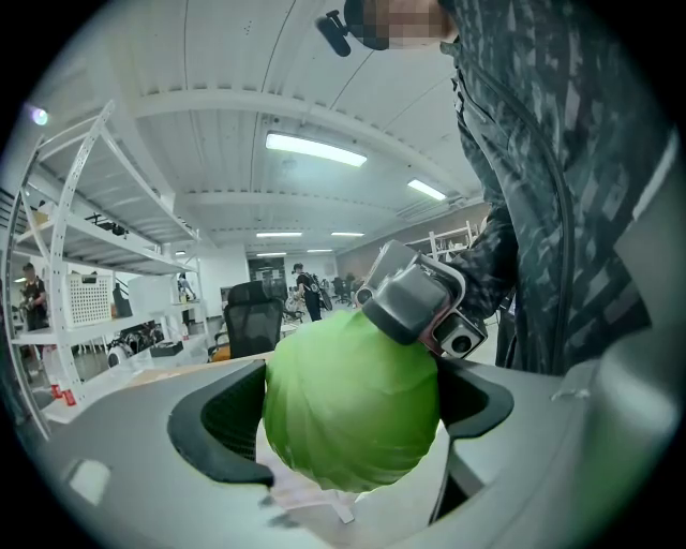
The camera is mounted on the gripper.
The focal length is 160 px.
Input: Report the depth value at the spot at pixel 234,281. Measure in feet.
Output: 15.1 feet
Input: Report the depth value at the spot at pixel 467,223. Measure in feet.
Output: 9.4 feet
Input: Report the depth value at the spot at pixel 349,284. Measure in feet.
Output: 16.3 feet
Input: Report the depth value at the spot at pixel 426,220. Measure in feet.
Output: 13.6 feet
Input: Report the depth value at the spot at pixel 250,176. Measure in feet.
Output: 6.9 feet
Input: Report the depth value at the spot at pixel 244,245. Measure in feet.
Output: 15.2 feet
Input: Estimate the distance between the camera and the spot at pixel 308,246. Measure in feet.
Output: 16.7 feet
